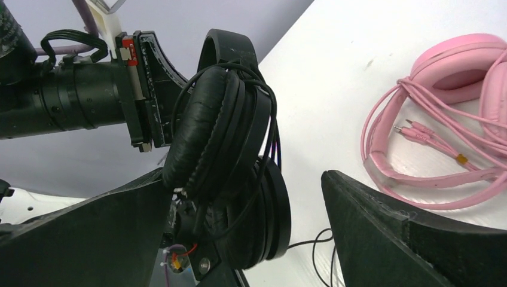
Q1. So, the ear cup at [240, 246] or the pink headphones at [458, 73], which would you say is closer to the gripper's fingertips?
A1. The ear cup

Q2. For the small black headphones at [217, 173] to end up at the pink headphones at [458, 73], does it shift right or left?
A2. Right

Q3. Is the small black headphones at [217, 173] at a larger or smaller distance from the camera than the pink headphones at [458, 73]? Say farther or closer.
A3. Closer

Q4. Direction in the image for moving the small black headphones at [217, 173] to the pink headphones at [458, 73]? Answer up or down.
A4. Up

